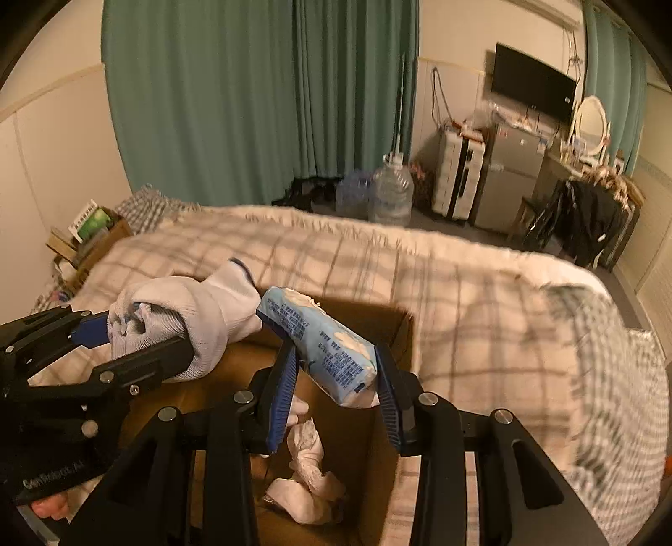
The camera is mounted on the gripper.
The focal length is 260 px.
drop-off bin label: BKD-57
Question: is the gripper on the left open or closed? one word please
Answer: closed

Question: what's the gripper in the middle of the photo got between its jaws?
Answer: a light blue and white packet

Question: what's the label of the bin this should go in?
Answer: it should go in the bin labelled BKD-57.

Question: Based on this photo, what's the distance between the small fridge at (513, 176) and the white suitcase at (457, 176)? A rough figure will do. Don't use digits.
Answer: sixteen inches

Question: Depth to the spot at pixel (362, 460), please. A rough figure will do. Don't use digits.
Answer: eight inches

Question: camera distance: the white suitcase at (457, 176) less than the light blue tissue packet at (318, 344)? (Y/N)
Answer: N

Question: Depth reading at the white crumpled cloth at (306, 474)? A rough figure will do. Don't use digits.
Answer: six inches

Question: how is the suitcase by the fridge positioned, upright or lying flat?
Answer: standing upright

